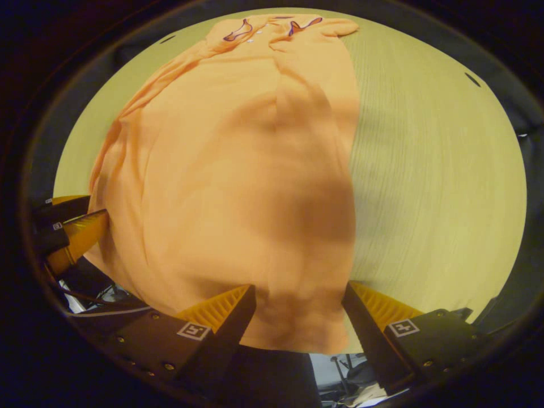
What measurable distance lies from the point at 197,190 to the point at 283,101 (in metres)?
0.109

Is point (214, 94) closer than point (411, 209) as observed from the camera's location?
No

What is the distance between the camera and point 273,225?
0.130 m

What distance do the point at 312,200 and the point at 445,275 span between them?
6.29 inches

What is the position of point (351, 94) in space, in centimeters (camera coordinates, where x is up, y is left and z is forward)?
(11.7, -6.9, 12.9)

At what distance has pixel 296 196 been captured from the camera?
0.128 metres

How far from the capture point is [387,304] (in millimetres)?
83

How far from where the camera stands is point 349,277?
0.388 ft

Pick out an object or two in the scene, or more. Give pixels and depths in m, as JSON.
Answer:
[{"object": "shirt", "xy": [233, 170], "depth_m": 0.135}]

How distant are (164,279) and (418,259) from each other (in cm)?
23.2

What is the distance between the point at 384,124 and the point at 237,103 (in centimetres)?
12.9

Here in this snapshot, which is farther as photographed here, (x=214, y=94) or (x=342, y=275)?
(x=214, y=94)

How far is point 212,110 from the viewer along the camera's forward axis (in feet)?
0.453

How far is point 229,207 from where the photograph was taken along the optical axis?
0.134 meters

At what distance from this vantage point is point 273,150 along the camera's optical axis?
13.1cm

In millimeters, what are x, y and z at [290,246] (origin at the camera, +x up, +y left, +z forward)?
(-34, -13, 127)

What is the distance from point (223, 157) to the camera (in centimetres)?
13.8
